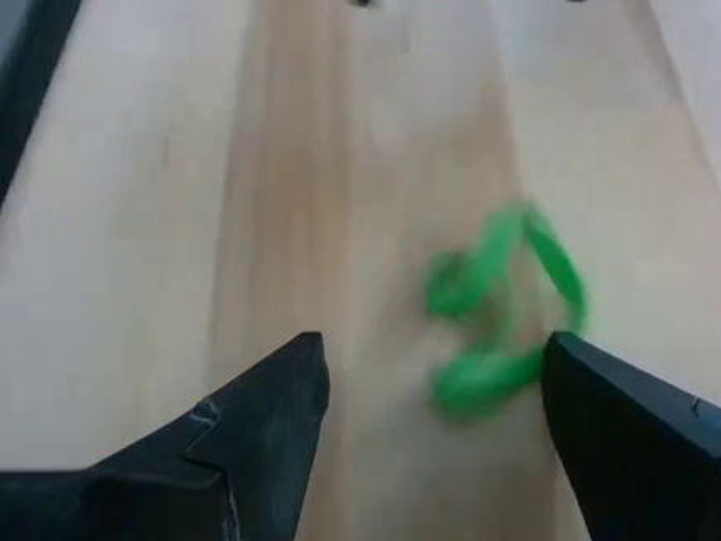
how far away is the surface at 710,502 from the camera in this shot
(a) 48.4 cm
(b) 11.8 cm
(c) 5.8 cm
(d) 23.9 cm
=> (c)
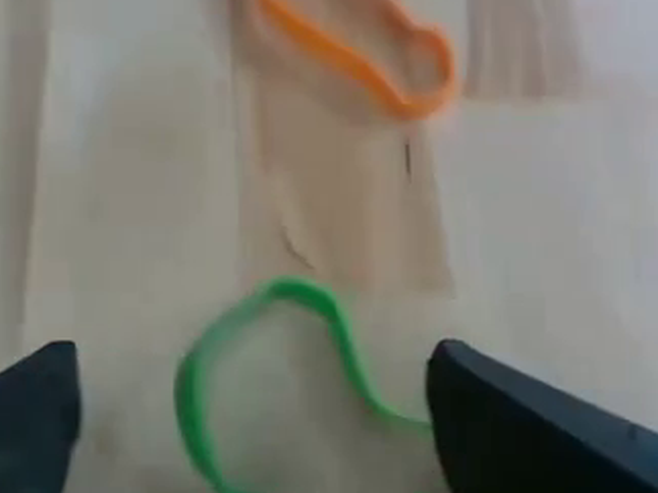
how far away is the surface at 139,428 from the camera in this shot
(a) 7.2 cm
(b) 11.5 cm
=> (b)
